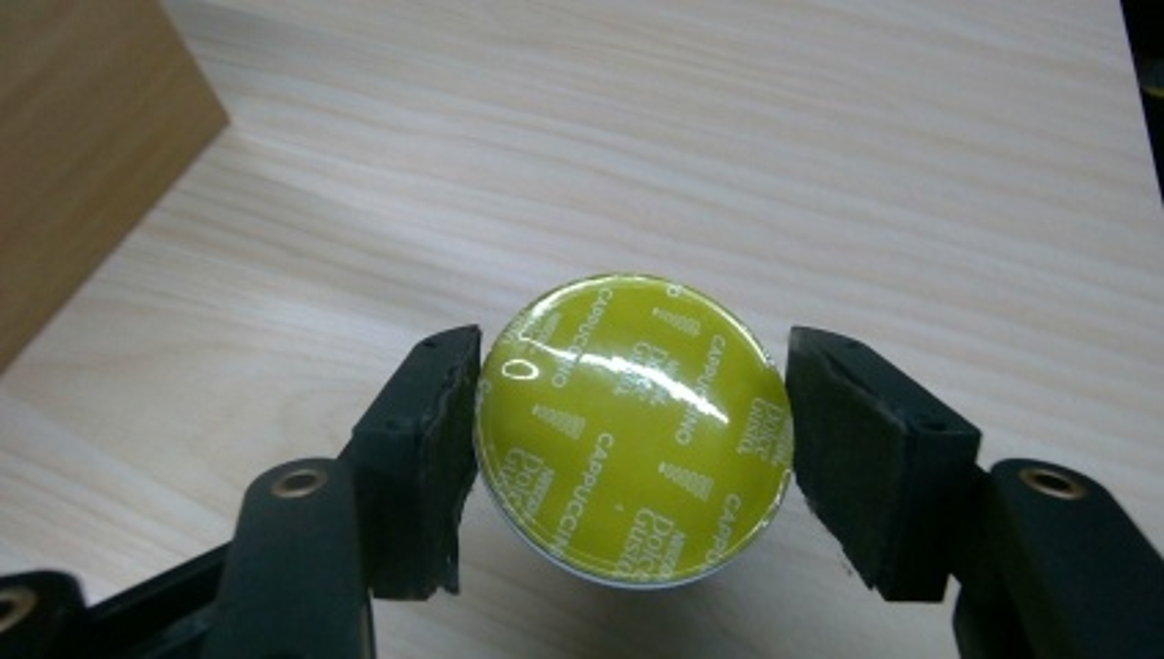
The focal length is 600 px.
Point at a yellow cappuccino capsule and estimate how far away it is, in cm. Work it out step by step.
Pixel: (632, 440)
Edges: (476, 431), (792, 431)
Apparent size = 792 - 476 = 316 px
True size: about 4.4 cm
Depth = focal length * true size / apparent size = 600 * 4.4 / 316 = 8.4 cm
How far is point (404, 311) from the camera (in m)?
0.165
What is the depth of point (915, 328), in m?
0.165
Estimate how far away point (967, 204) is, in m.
0.189
